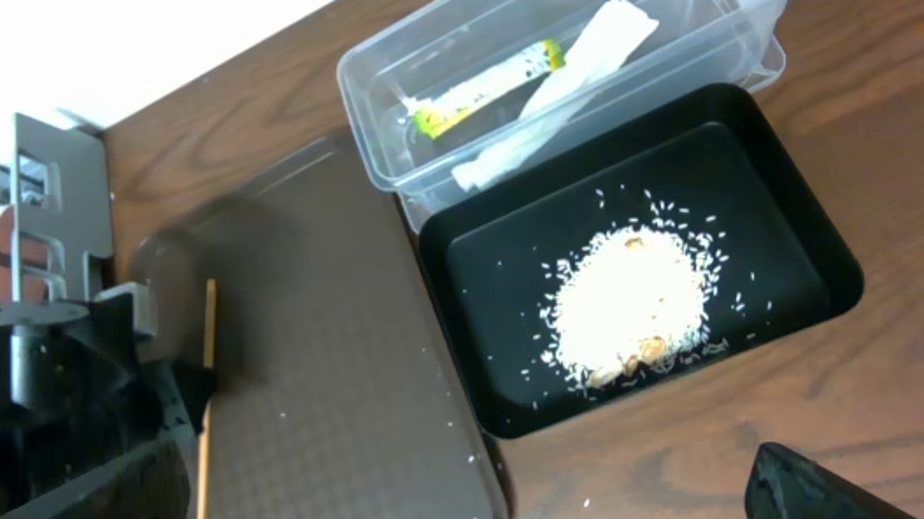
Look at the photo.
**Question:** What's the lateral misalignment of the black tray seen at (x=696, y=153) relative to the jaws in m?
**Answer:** right: 0.183 m

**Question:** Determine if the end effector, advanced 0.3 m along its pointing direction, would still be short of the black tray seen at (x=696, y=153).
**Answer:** yes

